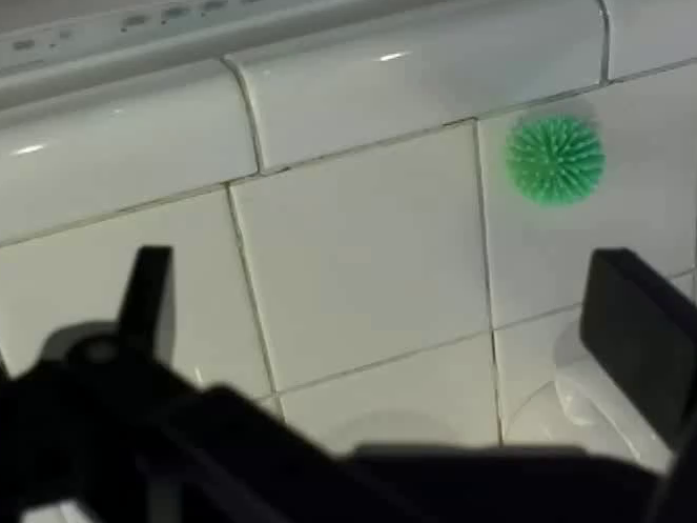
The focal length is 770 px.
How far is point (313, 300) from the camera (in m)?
0.352
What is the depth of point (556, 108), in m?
0.339
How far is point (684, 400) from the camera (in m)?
0.127
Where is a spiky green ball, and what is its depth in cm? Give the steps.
Pixel: (555, 159)
Opposite edges: (555, 116), (555, 204)
Size in the image = 204 - 116 = 88 px
Physical size ≈ 3.7 cm
Distance from the camera = focal length · physical size / size in the image = 770 · 3.7 / 88 = 32.4 cm
